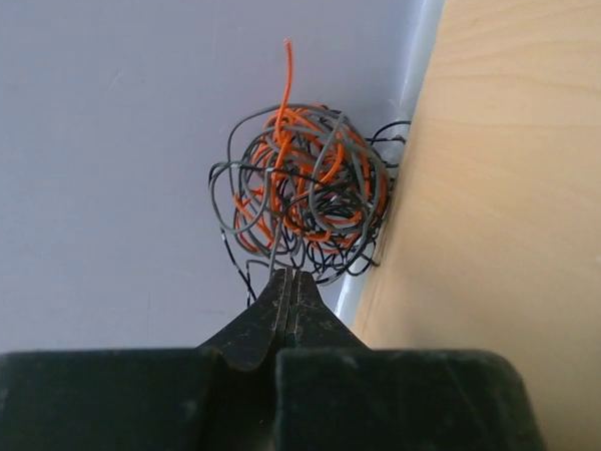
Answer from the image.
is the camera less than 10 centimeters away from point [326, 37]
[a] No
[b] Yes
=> a
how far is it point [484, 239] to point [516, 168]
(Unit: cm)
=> 1.9 centimeters
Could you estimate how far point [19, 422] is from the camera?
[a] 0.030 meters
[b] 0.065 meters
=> a
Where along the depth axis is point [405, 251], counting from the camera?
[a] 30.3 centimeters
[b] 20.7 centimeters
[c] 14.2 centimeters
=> c
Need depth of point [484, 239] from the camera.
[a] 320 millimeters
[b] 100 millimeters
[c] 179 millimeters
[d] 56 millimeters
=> b
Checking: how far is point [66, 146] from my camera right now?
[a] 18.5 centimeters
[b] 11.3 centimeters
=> a
